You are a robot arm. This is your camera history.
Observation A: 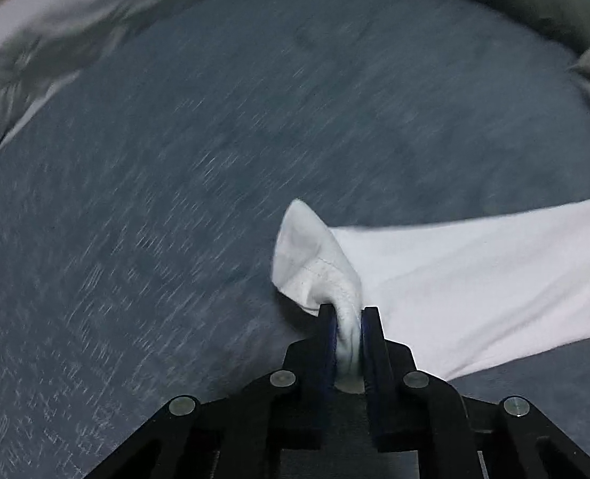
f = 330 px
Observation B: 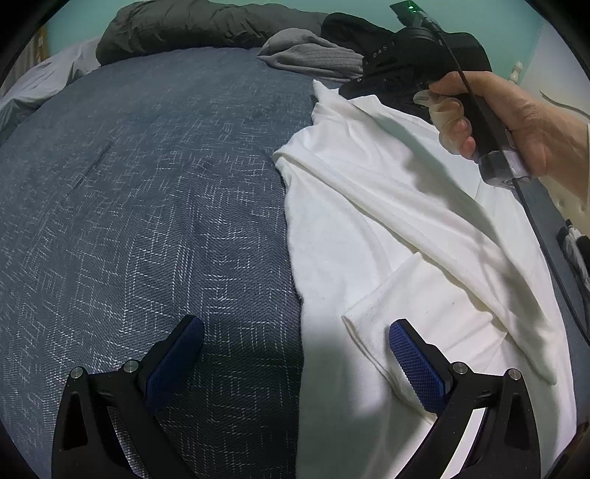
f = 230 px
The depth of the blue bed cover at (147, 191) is 119 mm.
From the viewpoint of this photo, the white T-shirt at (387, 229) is 139 mm away.
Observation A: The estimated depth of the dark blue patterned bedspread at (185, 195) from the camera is 230 mm.
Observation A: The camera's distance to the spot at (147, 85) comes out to 296 mm.
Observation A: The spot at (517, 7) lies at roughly 450 mm from the camera.
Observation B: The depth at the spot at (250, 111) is 203 mm.
